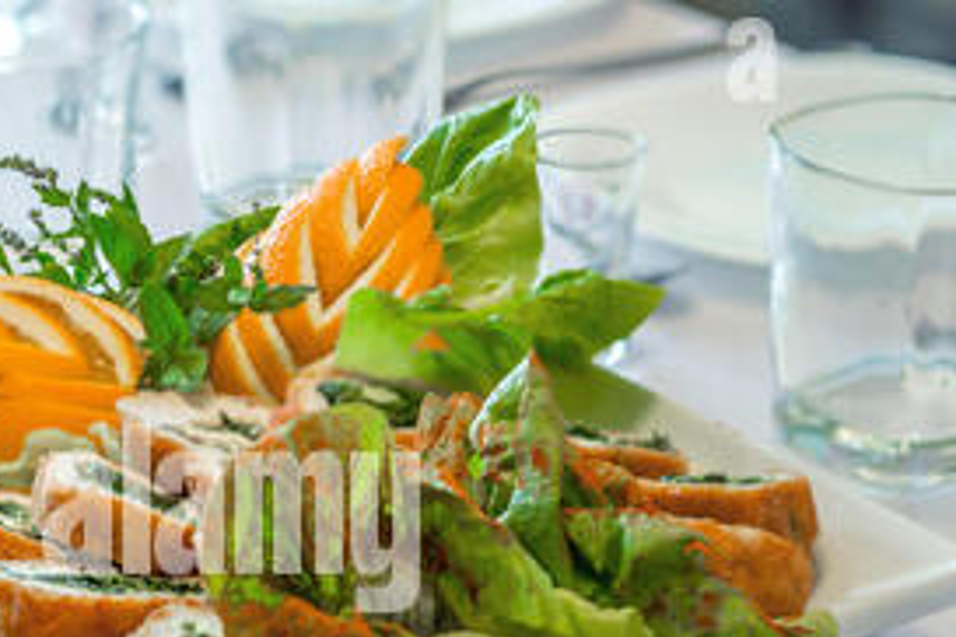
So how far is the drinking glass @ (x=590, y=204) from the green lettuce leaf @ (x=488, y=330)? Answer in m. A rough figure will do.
About 0.16 m apart.
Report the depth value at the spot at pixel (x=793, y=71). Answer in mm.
About 1204 mm.
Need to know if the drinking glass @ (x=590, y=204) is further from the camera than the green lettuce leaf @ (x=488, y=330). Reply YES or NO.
YES
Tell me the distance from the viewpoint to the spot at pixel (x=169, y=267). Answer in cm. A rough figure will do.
That's 97 cm.
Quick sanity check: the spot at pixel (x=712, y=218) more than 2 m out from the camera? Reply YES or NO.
NO
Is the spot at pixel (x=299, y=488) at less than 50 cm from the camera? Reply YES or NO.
NO
